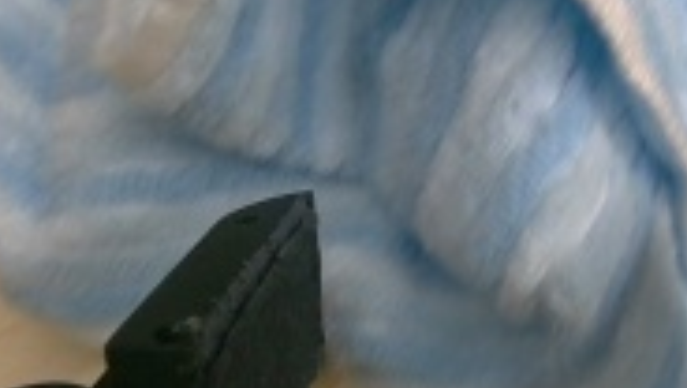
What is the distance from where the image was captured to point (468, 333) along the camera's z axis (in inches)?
5.37

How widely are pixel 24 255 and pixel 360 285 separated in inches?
2.60

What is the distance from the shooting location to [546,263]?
120 millimetres

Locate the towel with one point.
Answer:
[498,124]

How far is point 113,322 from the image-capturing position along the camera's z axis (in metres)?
0.149

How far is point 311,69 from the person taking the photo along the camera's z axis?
0.477 feet

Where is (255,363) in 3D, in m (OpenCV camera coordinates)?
(-0.008, 0.016, 0.081)

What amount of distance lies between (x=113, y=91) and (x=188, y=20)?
29 millimetres

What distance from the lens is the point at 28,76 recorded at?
0.559 feet

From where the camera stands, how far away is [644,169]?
0.391 feet

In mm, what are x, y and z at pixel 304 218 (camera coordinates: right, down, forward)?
(-4, 3, 96)

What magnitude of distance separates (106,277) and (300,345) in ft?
0.218

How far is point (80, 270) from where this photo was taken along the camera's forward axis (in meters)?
0.154

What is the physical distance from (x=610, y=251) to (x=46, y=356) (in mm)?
103

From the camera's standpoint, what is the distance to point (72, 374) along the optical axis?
0.158 meters
